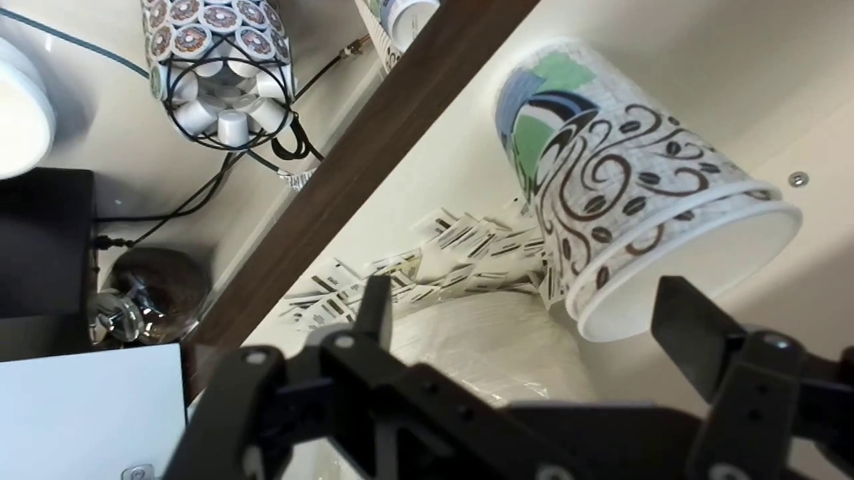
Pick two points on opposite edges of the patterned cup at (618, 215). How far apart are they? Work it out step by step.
Physical size ≈ 12.7 cm
Edge pixels: (494, 123), (721, 293)
Apparent size = √((721 - 494)² + (293 - 123)²) = 284 px
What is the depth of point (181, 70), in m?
0.60
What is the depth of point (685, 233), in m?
0.16
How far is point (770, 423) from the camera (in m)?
0.08
